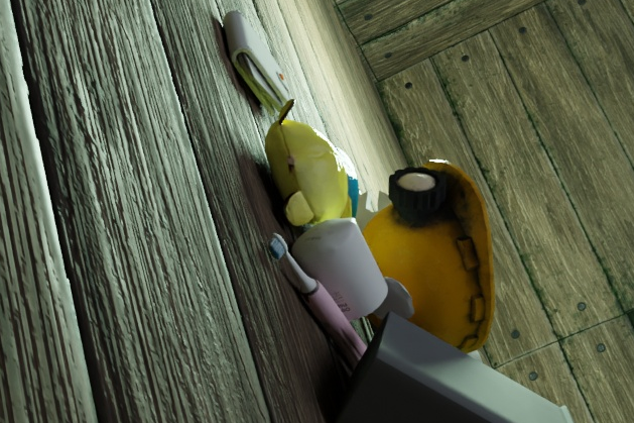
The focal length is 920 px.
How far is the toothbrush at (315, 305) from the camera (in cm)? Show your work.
Edge pixels: (273, 234), (360, 359)
Physical span across the line of sight ≈ 15.8 cm
Apparent span = √((360 - 273)² + (359 - 234)²) = 152 px
Distance = focal length × physical span / apparent span = 920 × 15.8 / 152 = 95.6 cm
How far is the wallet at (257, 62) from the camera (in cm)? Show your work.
Edge pixels: (226, 13), (280, 112)
Physical span across the line of sight ≈ 14.1 cm
Apparent span = √((280 - 226)² + (112 - 13)²) = 113 px
Distance = focal length × physical span / apparent span = 920 × 14.1 / 113 = 114.8 cm
